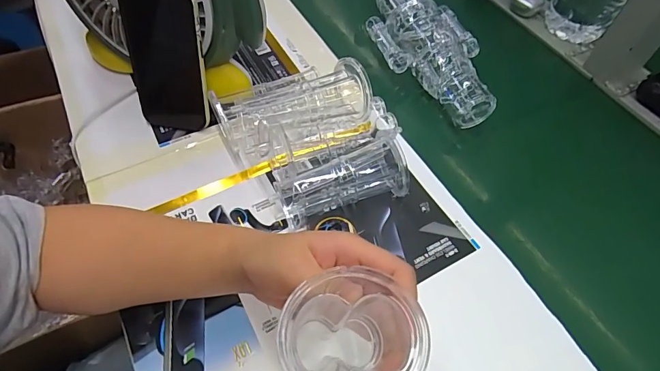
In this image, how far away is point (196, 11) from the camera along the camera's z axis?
1.281 ft

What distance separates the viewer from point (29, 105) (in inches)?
26.14

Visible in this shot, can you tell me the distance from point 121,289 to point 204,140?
20.6 centimetres

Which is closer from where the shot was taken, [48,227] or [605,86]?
[48,227]

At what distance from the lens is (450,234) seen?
0.401 m

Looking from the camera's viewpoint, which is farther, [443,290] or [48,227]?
[443,290]

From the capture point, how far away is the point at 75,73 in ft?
1.719

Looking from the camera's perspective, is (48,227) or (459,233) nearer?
(48,227)

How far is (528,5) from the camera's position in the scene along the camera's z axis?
61.0cm

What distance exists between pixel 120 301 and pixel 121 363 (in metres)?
0.184

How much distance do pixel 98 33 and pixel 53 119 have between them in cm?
29.1

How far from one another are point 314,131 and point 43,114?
53.3cm

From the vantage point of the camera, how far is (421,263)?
0.383 metres

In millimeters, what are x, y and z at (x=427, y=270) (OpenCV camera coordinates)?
(92, 80, 379)

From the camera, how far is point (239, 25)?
1.446 feet

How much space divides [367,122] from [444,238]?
0.148m

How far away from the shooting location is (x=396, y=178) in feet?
1.324

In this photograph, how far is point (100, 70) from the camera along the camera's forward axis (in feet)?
1.705

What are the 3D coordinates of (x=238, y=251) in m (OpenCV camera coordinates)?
(-0.062, 0.045, 0.272)

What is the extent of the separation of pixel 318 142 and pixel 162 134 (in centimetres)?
18.2

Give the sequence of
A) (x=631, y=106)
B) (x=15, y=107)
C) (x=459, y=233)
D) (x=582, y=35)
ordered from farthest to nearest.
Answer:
(x=15, y=107) > (x=582, y=35) > (x=631, y=106) > (x=459, y=233)

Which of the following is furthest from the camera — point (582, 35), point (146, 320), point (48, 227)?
point (582, 35)

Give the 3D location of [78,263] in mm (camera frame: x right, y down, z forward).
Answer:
(-192, 59, 306)
